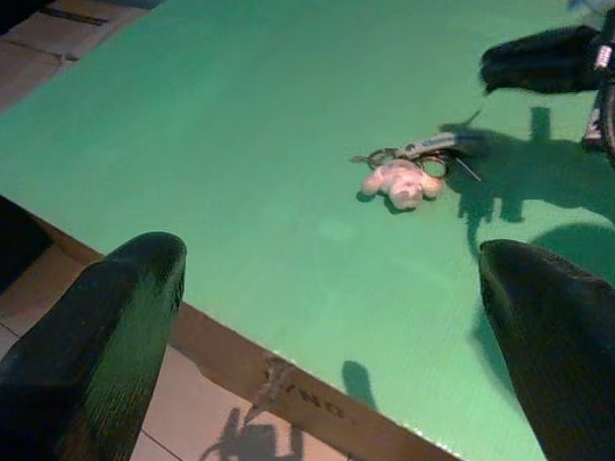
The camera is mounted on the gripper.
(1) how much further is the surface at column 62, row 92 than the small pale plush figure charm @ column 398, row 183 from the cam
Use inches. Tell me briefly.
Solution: 5.1 in.
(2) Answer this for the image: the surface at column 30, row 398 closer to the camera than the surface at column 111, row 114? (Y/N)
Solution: Y
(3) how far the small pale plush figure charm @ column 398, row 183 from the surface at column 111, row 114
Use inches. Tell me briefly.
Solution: approx 10.7 in
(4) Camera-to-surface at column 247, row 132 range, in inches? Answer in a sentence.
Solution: It's 15.2 in away.
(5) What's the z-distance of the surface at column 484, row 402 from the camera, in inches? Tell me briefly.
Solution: 9.5 in, roughly.
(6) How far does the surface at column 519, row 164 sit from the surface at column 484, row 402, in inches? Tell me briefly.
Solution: Roughly 6.9 in.
